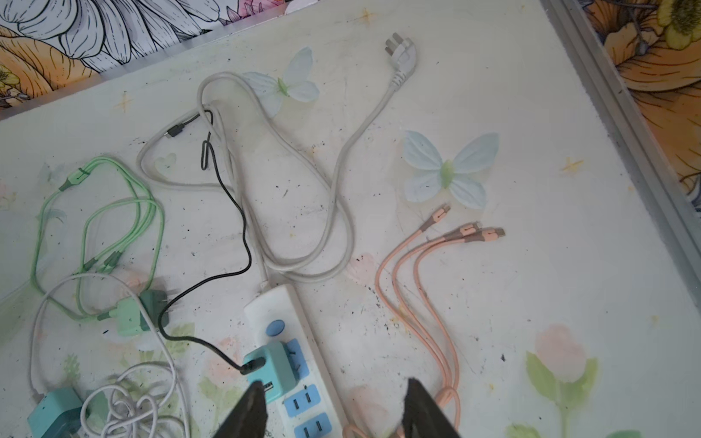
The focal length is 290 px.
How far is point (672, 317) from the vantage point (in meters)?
0.271

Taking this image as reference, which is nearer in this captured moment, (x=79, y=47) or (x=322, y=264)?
(x=322, y=264)

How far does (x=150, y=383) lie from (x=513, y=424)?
378 millimetres

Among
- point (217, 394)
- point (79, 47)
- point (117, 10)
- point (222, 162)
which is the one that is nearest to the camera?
point (217, 394)

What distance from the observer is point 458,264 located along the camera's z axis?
0.999 feet

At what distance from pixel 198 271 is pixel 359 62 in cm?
32.1

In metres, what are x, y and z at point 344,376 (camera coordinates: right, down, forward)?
(-0.007, 0.150, 0.289)

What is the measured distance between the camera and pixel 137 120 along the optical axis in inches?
16.33

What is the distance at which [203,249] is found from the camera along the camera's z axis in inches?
13.61

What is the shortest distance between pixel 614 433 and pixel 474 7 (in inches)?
17.62

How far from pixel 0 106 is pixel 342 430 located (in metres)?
0.746

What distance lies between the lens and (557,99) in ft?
1.112

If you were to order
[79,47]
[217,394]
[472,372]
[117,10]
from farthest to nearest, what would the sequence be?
[79,47], [117,10], [217,394], [472,372]

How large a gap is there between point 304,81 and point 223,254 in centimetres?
23.7

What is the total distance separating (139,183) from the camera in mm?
376

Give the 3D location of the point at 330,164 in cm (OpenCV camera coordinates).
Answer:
(-2.6, -6.0, 35.4)

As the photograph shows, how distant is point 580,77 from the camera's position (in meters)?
0.343

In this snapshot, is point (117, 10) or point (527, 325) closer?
point (527, 325)

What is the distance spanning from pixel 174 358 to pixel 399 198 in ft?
1.009

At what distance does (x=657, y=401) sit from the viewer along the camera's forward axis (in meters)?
0.255

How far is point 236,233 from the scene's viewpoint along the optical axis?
0.346 meters

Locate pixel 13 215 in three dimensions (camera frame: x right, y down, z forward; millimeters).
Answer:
(-499, -7, 400)

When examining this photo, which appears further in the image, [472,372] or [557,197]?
[557,197]
